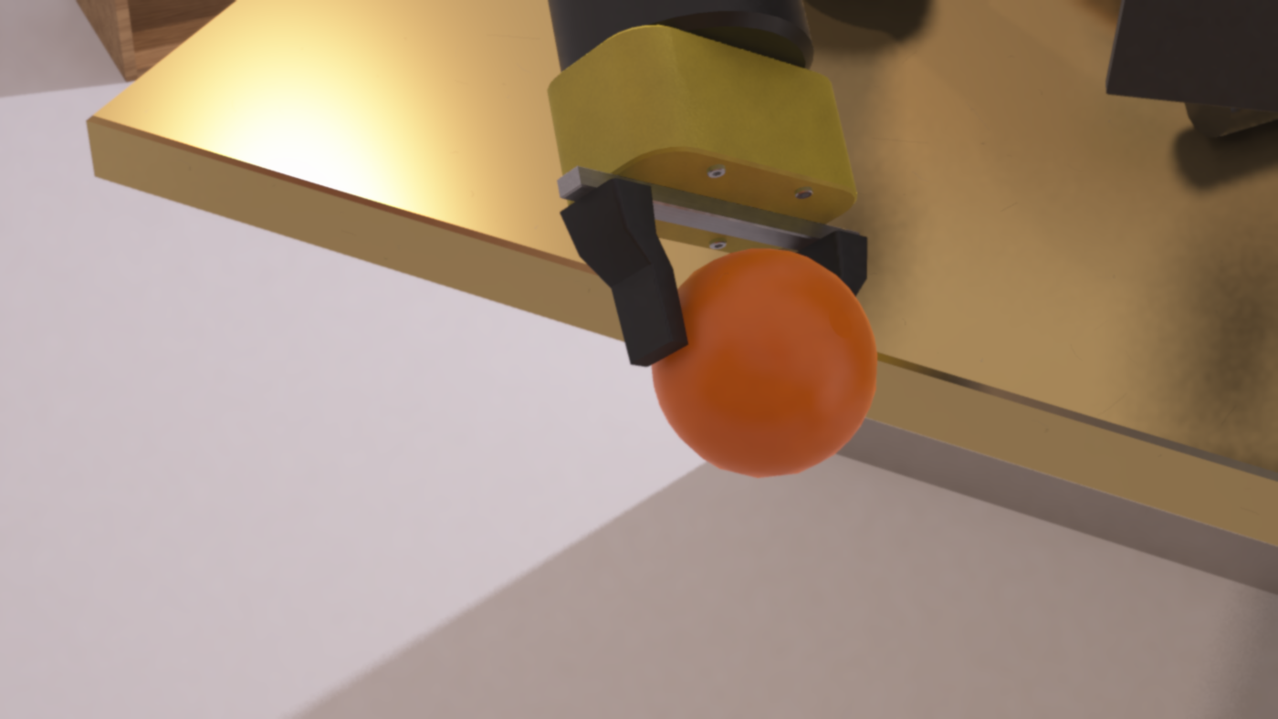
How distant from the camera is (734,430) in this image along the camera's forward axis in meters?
0.533

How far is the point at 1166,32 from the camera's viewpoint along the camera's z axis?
2.233 feet

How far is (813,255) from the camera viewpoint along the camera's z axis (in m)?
0.596

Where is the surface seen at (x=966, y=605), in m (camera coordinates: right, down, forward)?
(0.285, 0.214, 1.829)

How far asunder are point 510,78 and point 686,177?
0.303 metres

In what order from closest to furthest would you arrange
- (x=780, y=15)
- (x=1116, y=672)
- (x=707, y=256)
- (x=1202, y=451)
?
(x=780, y=15) → (x=1202, y=451) → (x=707, y=256) → (x=1116, y=672)

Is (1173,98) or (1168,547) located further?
(1168,547)

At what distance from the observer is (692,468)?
1.955 m

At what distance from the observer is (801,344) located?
0.528 metres

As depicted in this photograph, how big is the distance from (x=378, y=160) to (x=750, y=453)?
0.305 meters

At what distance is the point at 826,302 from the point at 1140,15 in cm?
20.5

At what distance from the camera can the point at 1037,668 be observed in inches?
69.84

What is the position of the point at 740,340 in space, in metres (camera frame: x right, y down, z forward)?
(0.026, -0.005, 0.528)

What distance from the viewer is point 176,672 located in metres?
1.737

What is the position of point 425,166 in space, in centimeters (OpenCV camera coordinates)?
(-8.0, -7.3, 79.4)

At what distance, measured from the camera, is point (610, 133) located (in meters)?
0.549

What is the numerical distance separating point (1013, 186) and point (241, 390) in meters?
1.336

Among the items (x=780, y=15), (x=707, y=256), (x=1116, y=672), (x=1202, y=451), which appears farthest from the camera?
(x=1116, y=672)

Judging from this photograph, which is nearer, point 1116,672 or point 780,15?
point 780,15

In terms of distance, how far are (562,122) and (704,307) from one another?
6.9 centimetres

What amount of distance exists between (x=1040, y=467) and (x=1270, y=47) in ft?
0.514

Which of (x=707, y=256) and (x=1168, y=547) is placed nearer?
(x=707, y=256)

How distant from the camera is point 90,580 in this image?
181.6 cm
